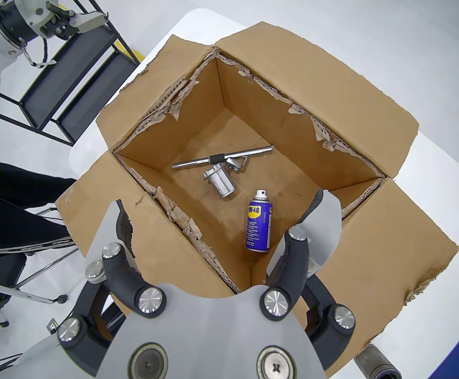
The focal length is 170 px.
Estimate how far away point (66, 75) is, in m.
0.934
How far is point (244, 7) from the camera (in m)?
1.221
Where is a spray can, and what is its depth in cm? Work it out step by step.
Position in the image: (258, 226)
Endpoints: (256, 251), (261, 190)
Apparent span = sqrt((261 - 256)**2 + (251 - 190)**2) = 61 px
Physical span ~ 11.5 cm
Depth = focal length * physical span / apparent span = 170 * 11.5 / 61 = 32.0 cm
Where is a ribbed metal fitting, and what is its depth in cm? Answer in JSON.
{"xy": [221, 180], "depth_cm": 34.4}
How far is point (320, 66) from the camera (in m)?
0.233
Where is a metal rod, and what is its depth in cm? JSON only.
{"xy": [222, 157], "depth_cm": 37.5}
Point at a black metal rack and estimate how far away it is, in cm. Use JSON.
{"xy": [72, 71], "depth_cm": 93.2}
